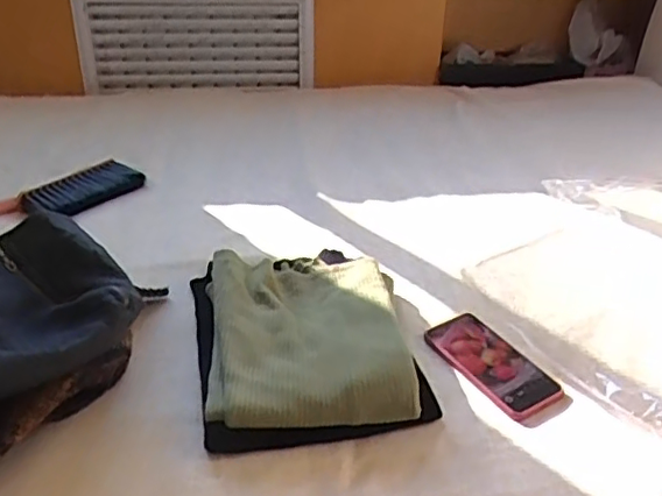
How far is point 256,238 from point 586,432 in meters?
0.537

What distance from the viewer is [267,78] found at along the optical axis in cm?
158.2

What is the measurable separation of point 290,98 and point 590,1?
1.984 ft

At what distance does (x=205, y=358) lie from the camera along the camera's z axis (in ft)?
2.460

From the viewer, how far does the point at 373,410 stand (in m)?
0.674

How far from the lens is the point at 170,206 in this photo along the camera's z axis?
1.073 metres

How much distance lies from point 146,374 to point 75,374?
119 millimetres

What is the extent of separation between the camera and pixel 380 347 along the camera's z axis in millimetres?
739

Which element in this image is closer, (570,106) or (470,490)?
(470,490)

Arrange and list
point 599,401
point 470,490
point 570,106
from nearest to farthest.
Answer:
point 470,490, point 599,401, point 570,106

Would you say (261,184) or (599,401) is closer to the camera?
(599,401)

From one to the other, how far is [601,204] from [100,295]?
71.9 centimetres

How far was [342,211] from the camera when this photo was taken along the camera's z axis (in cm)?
109.5

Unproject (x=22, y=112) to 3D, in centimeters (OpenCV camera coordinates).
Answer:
(-61.3, -27.0, 134.5)

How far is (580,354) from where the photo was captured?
0.782m

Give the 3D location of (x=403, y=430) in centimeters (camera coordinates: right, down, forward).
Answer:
(7.4, 18.6, 68.7)

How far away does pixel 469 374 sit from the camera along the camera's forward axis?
30.40 inches

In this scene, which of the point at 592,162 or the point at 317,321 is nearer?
the point at 317,321

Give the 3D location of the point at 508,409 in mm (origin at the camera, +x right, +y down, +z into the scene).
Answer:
(192, 175, 728)

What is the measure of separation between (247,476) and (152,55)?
114.5cm

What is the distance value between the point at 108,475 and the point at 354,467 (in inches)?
9.13

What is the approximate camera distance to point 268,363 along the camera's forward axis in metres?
0.725

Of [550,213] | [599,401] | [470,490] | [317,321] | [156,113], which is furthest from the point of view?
[156,113]
